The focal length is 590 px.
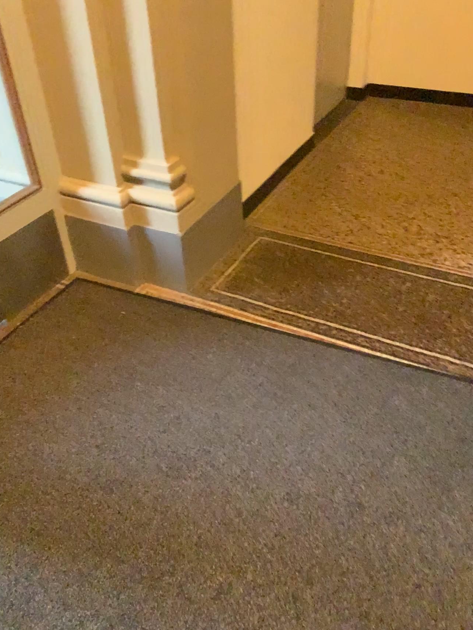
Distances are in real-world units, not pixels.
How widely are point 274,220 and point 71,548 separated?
6.11 feet

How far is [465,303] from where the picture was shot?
2.34m

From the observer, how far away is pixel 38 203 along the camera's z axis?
237cm

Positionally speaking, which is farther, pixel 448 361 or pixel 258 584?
pixel 448 361

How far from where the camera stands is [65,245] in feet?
8.22

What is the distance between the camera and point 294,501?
64.4 inches

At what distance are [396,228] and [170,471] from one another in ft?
5.58

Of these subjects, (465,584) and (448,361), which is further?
(448,361)

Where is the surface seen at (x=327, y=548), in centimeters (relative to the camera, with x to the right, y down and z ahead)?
(24, 61, 152)

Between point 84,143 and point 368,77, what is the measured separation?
275 cm

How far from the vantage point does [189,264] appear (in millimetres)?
2491

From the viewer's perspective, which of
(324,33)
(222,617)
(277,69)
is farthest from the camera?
(324,33)

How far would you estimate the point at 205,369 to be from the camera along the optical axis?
6.83 feet

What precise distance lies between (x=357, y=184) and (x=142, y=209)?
55.1 inches

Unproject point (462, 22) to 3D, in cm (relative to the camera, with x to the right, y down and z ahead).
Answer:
(149, -193, 386)

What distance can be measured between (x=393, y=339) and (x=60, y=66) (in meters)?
1.56

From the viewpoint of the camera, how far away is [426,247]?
105 inches

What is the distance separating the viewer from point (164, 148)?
87.4 inches

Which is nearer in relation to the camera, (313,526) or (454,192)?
(313,526)

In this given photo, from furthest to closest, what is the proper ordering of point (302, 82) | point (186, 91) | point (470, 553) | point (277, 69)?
point (302, 82), point (277, 69), point (186, 91), point (470, 553)

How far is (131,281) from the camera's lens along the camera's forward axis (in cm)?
249

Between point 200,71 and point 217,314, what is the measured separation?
930mm

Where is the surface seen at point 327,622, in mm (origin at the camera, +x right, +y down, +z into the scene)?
(213, 723, 1368)
